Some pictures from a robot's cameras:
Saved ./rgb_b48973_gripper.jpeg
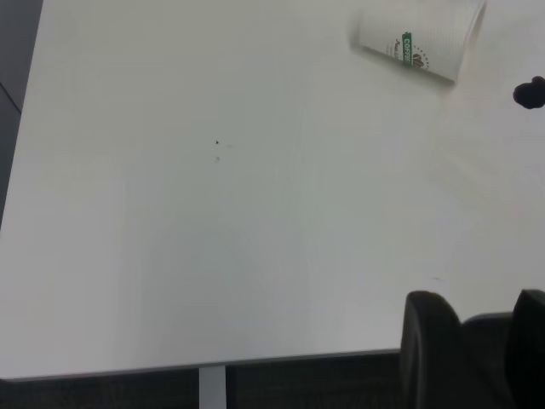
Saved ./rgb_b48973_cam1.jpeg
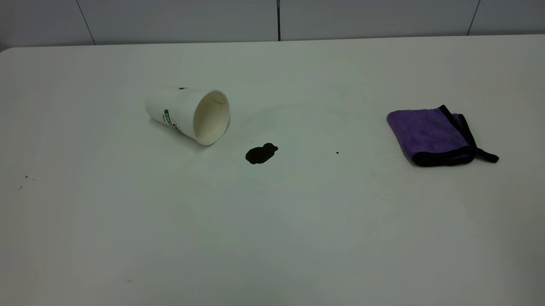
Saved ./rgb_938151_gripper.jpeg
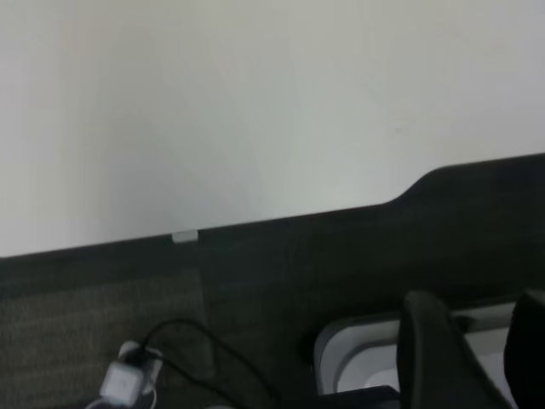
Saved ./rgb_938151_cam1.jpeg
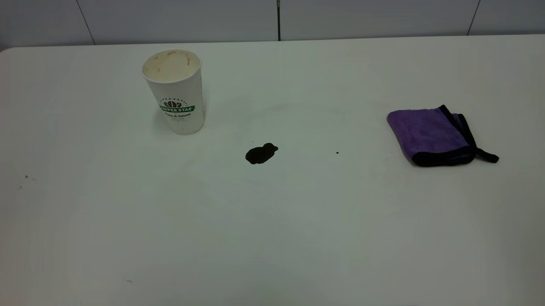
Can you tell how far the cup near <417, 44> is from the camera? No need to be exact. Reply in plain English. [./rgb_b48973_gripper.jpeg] That's 567 mm.
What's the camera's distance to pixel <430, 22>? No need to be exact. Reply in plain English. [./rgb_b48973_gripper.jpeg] Pixel <430, 22> sits about 549 mm away.
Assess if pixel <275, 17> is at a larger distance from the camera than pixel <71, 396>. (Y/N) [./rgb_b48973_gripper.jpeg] N
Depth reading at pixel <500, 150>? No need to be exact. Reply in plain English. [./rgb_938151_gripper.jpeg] I'd estimate 474 mm.
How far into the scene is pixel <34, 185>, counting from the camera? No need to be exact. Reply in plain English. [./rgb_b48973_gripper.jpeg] It's about 549 mm away.
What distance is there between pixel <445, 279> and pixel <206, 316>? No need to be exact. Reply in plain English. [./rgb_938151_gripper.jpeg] Around 683 mm, point to point.
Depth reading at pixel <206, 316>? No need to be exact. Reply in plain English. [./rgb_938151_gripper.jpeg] About 1443 mm from the camera.
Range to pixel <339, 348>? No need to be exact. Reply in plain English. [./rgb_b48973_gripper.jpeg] I'd estimate 468 mm.
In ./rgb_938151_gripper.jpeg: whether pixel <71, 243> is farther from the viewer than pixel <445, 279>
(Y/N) N
